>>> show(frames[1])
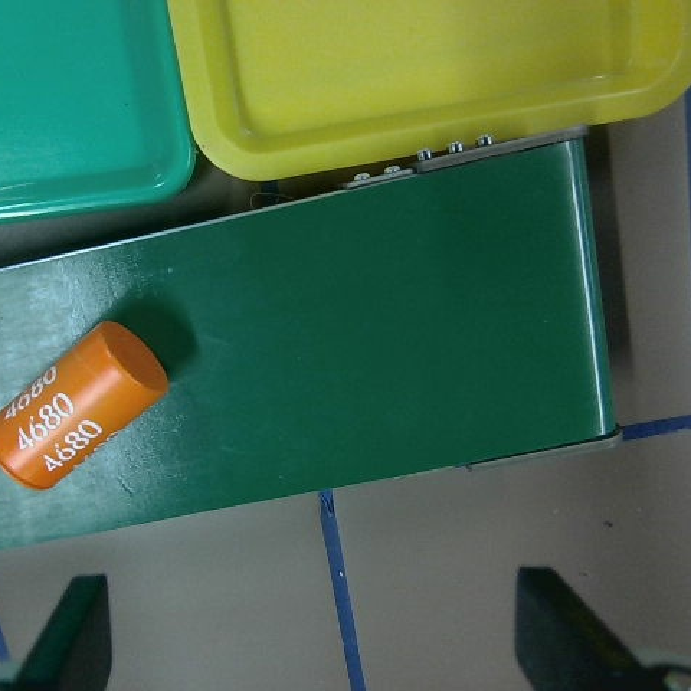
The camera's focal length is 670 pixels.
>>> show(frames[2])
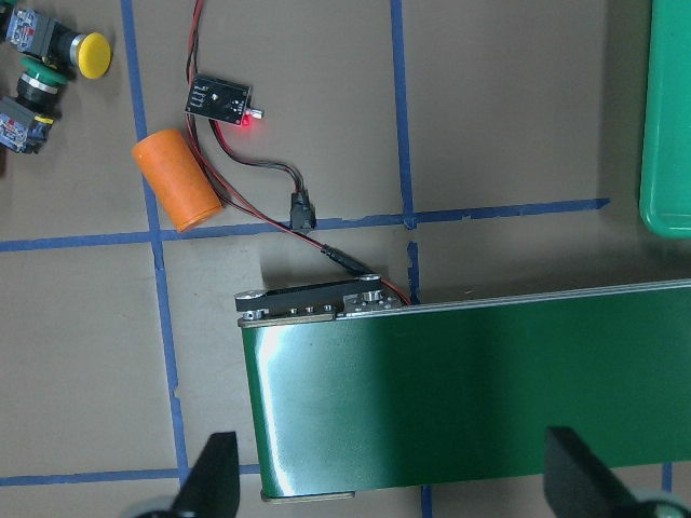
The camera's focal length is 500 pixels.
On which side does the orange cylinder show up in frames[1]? left
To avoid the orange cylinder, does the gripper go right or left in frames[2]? right
